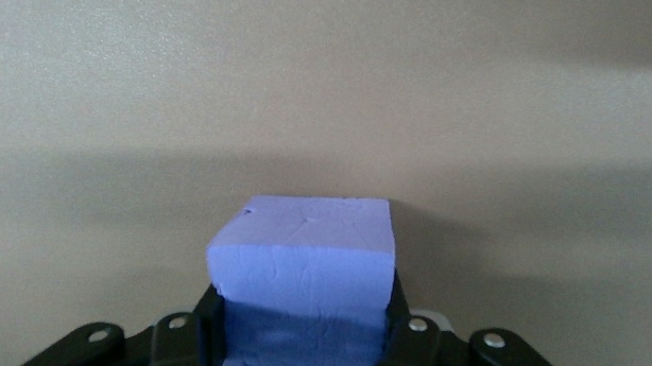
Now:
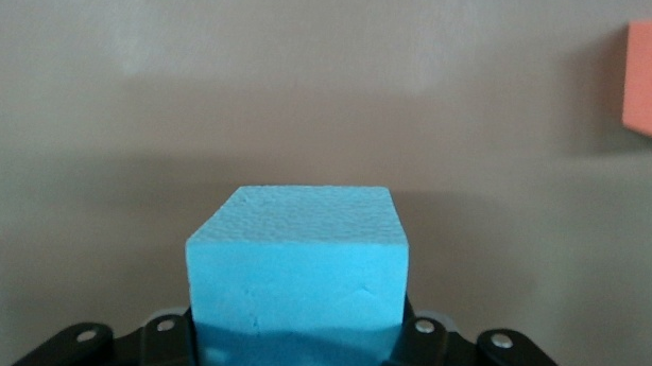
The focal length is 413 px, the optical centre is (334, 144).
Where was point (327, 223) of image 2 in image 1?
moved
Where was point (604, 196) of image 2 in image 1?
out of view
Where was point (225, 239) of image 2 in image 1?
moved
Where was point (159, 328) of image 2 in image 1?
on the gripper
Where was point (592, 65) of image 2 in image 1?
out of view
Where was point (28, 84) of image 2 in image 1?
out of view
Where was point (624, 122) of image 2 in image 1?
out of view
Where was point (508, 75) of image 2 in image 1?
out of view
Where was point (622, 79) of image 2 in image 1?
out of view
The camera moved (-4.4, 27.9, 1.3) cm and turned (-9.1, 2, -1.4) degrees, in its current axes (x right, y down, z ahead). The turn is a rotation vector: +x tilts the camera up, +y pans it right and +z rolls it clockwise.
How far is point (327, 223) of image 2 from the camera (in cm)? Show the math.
Match in image 1: it moved, so can't triangulate
Estimated depth: about 12.0 cm
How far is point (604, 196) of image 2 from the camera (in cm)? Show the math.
Match in image 1: out of view, so can't triangulate
Estimated depth: about 24.6 cm
